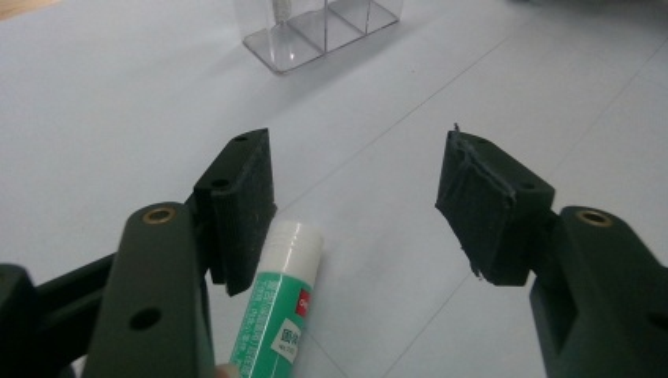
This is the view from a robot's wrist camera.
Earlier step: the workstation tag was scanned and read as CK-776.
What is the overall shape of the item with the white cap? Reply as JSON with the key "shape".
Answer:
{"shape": "cylinder"}
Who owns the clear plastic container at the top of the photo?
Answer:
Can't tell from the photo.
How far from the camera would you say pixel (x=233, y=331) is? Give it in centimeters. Format: JSON
Answer:
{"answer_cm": 15.3}
What depth would a depth sensor at the camera report for the green-labelled glue stick at pixel (x=281, y=307)? Give it in centimeters. Format: JSON
Answer:
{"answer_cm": 13.6}
please estimate depth for pixel (x=391, y=241)
Give it in centimeters. Format: JSON
Answer:
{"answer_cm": 17.9}
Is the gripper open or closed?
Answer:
It is open.
Quick one: depth of pixel (x=158, y=218)? Give it in centimeters. Format: JSON
Answer:
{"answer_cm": 7.5}
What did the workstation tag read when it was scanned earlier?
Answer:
The workstation tag read CK-776.
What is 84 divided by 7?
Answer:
84 divided by 7 is 12.
